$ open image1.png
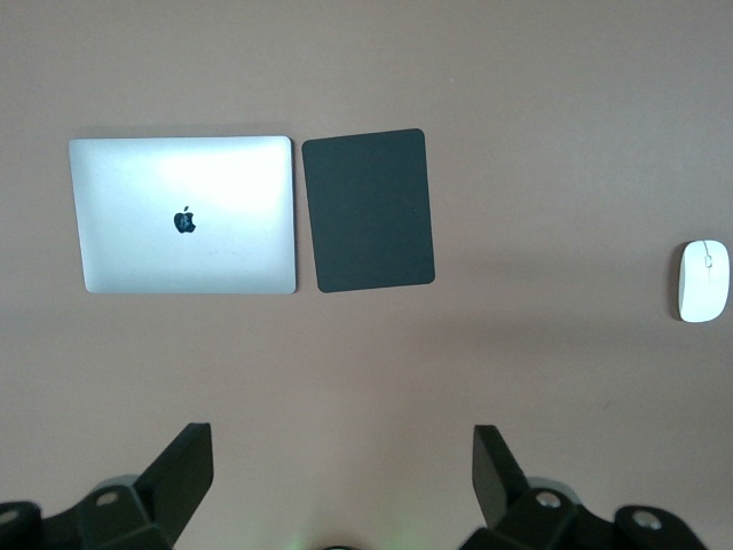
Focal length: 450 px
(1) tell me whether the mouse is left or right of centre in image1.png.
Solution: right
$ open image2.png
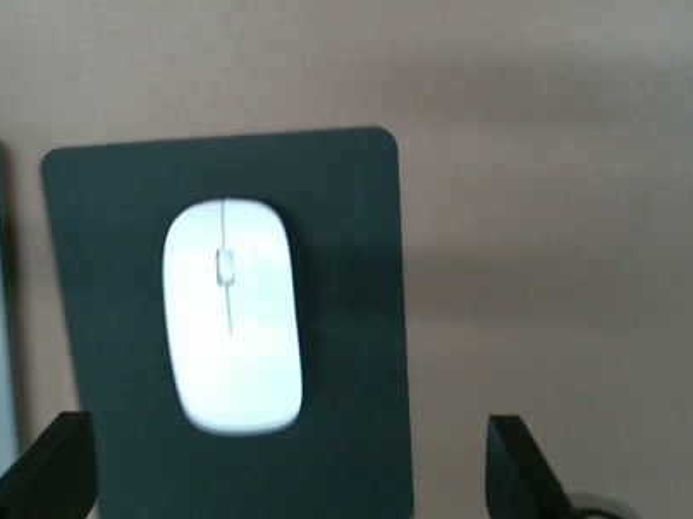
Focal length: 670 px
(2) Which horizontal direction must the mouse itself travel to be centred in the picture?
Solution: right
